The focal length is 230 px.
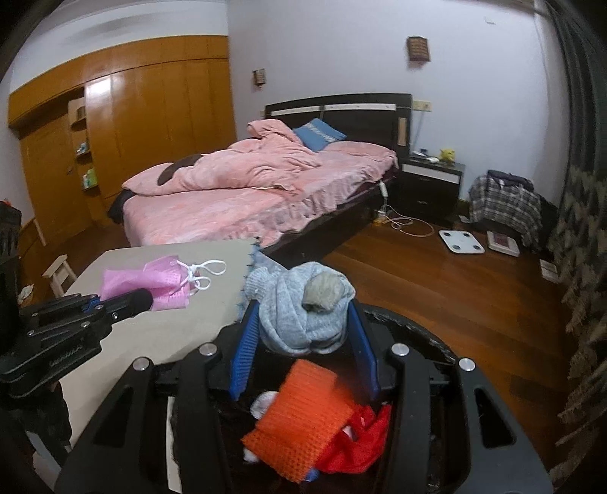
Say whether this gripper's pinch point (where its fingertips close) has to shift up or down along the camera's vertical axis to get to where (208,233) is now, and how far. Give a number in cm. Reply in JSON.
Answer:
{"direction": "up", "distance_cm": 9.4}

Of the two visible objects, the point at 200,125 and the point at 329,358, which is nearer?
the point at 329,358

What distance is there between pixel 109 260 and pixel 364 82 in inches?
93.07

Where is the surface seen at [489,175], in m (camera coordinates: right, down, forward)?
(1.382, -0.547, 1.257)

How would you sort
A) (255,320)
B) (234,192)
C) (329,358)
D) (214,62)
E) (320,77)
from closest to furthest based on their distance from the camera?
(255,320), (329,358), (234,192), (320,77), (214,62)

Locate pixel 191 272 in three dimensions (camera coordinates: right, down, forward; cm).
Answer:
(-9.0, 1.8, 17.0)

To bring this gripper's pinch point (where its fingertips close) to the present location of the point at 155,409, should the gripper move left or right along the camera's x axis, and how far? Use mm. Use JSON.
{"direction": "left", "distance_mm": 49}

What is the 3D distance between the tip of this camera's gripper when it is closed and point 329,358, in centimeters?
22.6

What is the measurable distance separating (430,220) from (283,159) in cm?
120.9

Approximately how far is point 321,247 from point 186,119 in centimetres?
292.5

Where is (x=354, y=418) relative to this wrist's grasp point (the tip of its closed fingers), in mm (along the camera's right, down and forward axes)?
(74, 214, 145)

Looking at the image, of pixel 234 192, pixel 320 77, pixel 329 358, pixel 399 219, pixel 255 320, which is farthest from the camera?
pixel 320 77

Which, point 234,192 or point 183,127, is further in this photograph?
point 183,127

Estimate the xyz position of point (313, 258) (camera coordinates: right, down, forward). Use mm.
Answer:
(52, 48, 1270)

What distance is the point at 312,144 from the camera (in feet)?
6.421

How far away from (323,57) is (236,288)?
2584 millimetres

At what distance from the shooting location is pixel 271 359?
32.2 centimetres

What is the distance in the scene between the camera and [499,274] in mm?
1038

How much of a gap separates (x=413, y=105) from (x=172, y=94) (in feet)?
9.954

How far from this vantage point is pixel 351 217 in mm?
1436

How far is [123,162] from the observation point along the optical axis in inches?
86.58

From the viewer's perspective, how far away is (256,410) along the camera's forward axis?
285 mm

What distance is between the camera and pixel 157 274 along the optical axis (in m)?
0.153

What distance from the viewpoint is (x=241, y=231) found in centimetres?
90.7

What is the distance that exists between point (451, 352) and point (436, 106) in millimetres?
2032

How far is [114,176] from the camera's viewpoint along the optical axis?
2171 millimetres

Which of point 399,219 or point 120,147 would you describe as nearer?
point 399,219
